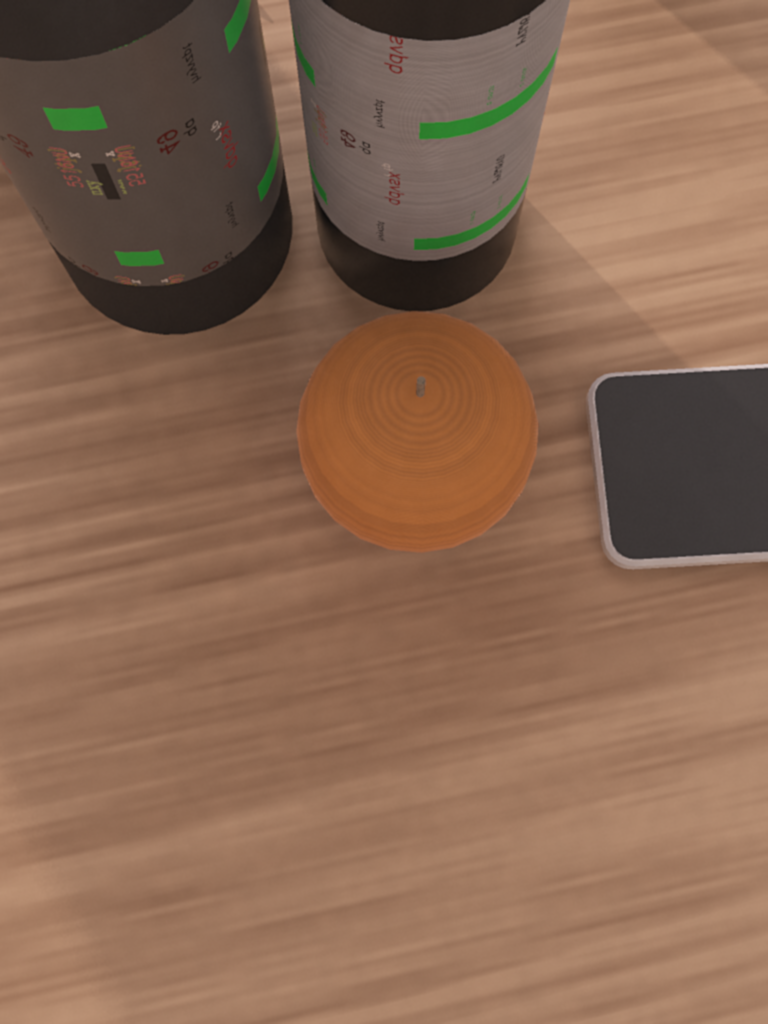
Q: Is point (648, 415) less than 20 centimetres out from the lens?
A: No
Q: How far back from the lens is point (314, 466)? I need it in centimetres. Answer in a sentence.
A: That's 33.8 centimetres.
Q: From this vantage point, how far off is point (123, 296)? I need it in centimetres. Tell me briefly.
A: 37.7 centimetres.
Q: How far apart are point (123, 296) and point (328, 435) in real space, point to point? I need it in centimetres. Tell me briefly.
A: Around 10.0 centimetres.
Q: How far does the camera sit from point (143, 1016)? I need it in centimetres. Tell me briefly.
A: Roughly 34.6 centimetres.
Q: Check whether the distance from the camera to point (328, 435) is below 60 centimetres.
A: Yes
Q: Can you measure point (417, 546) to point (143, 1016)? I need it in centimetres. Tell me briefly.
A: Roughly 17.2 centimetres.
